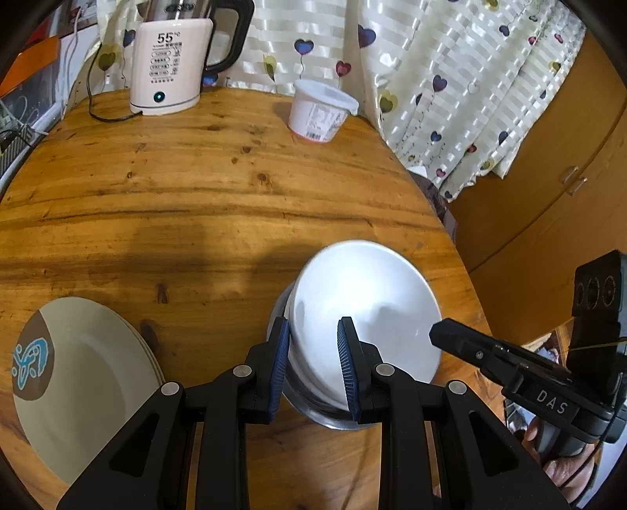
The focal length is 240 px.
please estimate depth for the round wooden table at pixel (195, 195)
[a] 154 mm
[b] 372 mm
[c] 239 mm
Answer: [c]
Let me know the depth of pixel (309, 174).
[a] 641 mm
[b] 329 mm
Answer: [b]
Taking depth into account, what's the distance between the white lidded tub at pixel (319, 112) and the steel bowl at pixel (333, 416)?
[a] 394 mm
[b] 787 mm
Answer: [a]
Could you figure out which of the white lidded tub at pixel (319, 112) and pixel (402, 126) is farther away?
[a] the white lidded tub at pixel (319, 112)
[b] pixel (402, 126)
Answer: [b]
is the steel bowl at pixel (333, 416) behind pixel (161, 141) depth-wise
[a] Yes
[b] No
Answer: [b]
